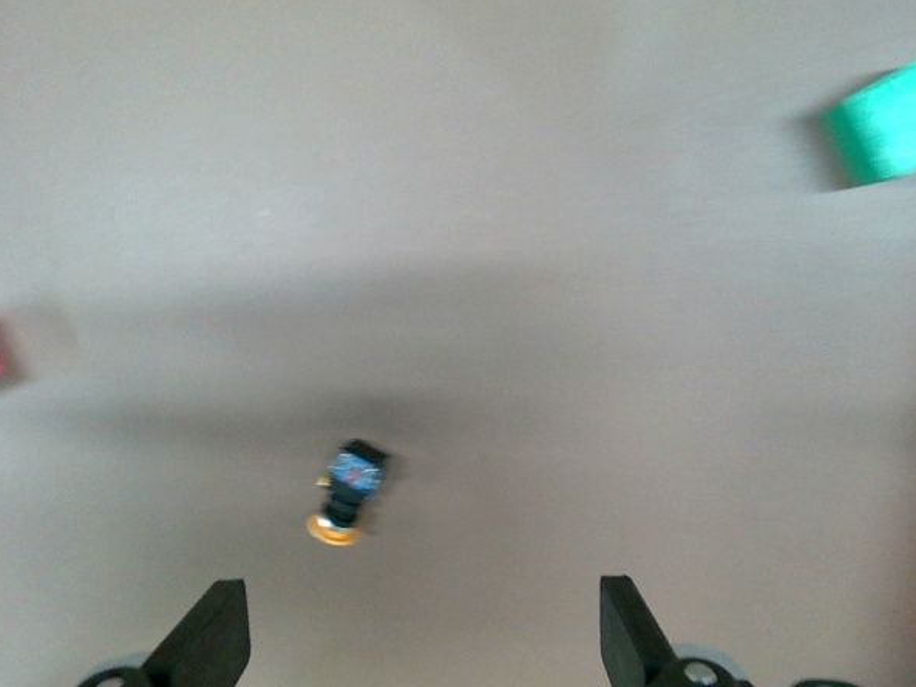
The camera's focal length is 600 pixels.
The forward offset of the green cube at pixel (x=890, y=127) from the gripper's fingertips along the approach axis is 15.8 cm.
The left/right gap between the gripper fingers and the green cube at pixel (x=890, y=127) measures 23.2 cm to the right.
To bring the jaws onto the green cube at pixel (x=890, y=127) vertically in the wrist view, the gripper should travel 16.6 cm up.
